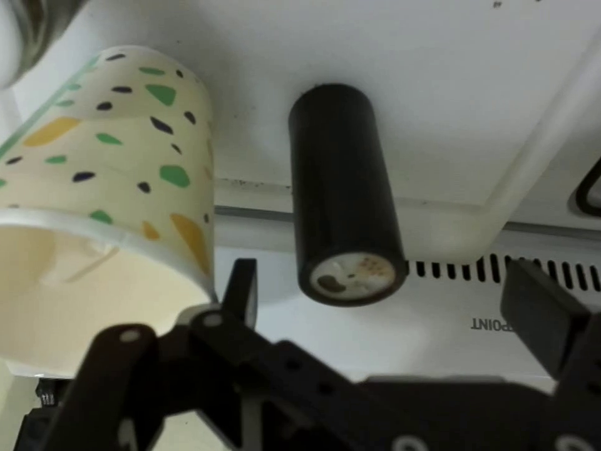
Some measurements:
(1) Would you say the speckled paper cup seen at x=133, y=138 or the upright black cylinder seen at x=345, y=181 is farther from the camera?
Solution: That's the upright black cylinder.
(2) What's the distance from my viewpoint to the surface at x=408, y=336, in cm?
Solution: Roughly 29.0 cm.
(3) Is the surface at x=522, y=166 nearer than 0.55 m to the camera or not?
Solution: Yes
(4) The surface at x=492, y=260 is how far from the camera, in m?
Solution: Close to 0.322 m.
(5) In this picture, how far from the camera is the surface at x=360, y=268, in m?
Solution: Close to 0.155 m.
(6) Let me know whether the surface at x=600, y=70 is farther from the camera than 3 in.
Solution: Yes
